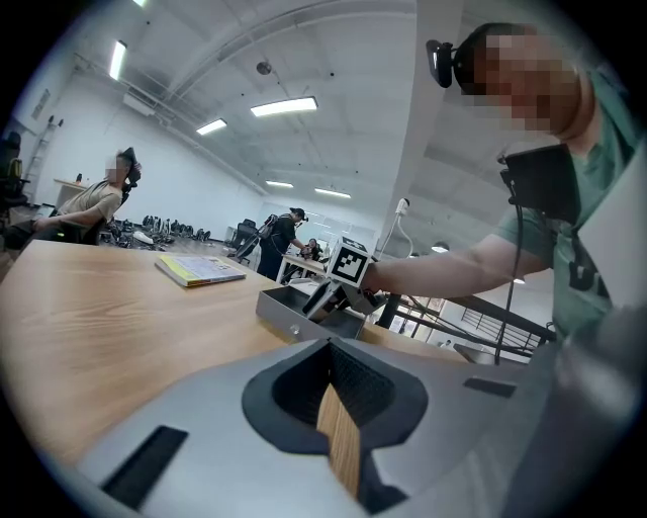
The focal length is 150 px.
(1) Is distance camera to the point at [267, 146] smaller than 20 ft? (yes/no)
Solution: Yes
(2) From the camera's point of view, is the point at [282, 128] more than 20 ft away? (yes/no)
Solution: No
(3) what is distance of the point at [367, 235] to the camera
Solution: Looks like 17.6 ft.
(4) What's the distance from my viewpoint to the point at [240, 271]?
Solution: Around 1.8 ft.
